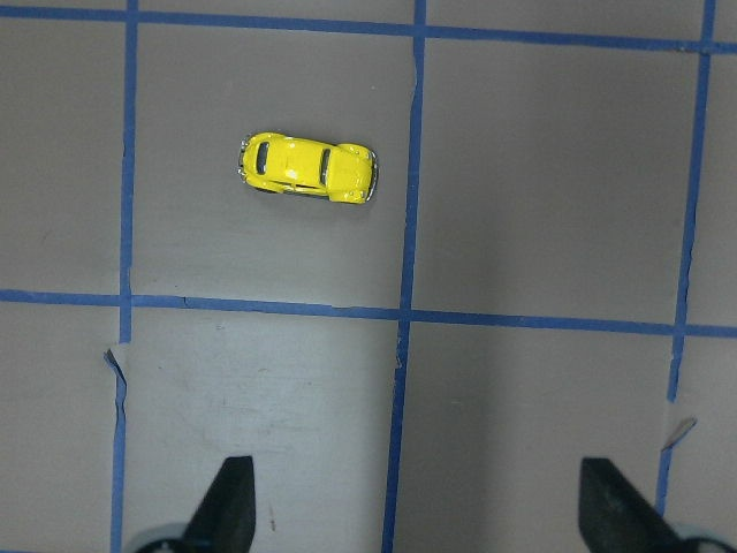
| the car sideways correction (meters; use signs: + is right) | -0.086 |
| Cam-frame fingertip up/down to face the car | up |
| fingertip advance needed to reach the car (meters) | 0.281 |
